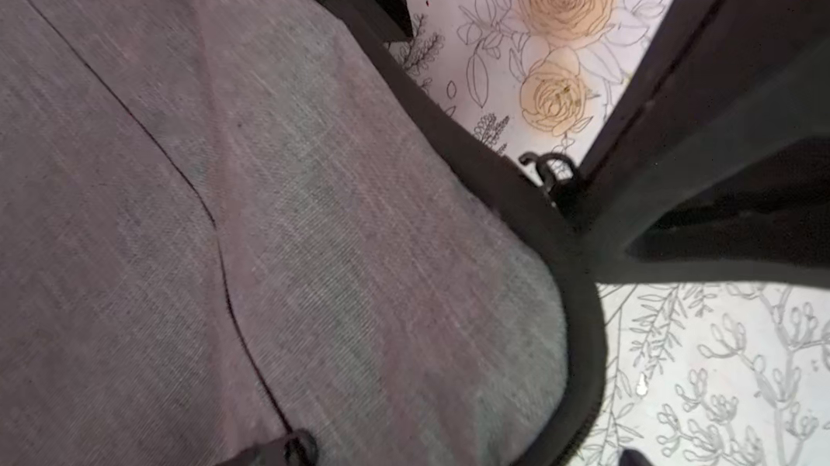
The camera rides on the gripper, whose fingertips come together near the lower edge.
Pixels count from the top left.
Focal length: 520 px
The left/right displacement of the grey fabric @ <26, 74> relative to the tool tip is 0.123 meters left.
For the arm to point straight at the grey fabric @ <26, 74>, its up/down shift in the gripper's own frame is 0.042 meters up.
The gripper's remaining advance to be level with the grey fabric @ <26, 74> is 0.084 meters.
